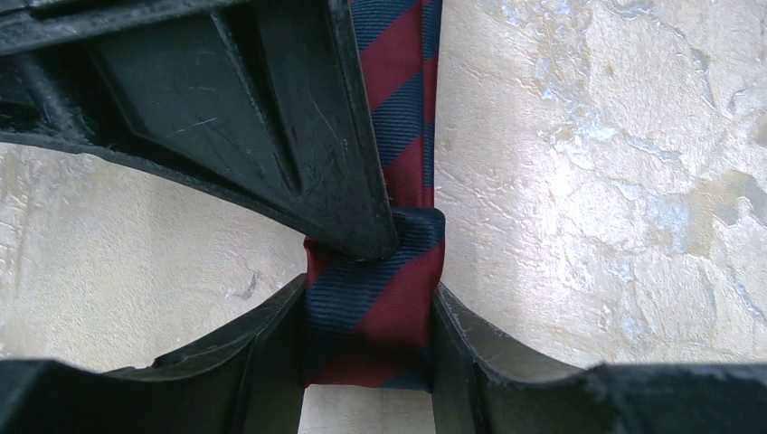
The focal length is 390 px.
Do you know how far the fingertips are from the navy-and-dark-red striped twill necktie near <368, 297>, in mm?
29
